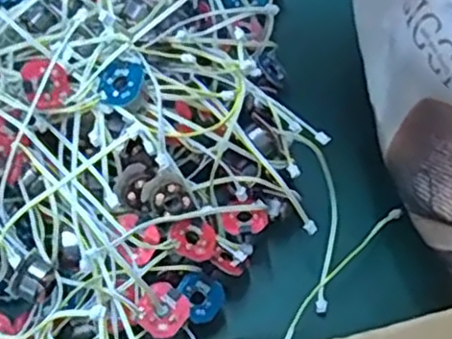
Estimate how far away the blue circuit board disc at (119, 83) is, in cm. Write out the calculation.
Edge pixels: (121, 59), (121, 106)
Real size ~ 1.9 cm
Size in pixels = 106 - 59 = 47 px
Focal length ~ 690 px
Depth = focal length * real size / size in pixels = 690 * 1.9 / 47 = 27.9 cm
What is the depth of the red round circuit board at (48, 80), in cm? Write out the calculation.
Edge pixels: (45, 58), (45, 110)
Real size ~ 2.0 cm
Size in pixels = 110 - 58 = 52 px
Depth = focal length * real size / size in pixels = 690 * 2.0 / 52 = 26.5 cm
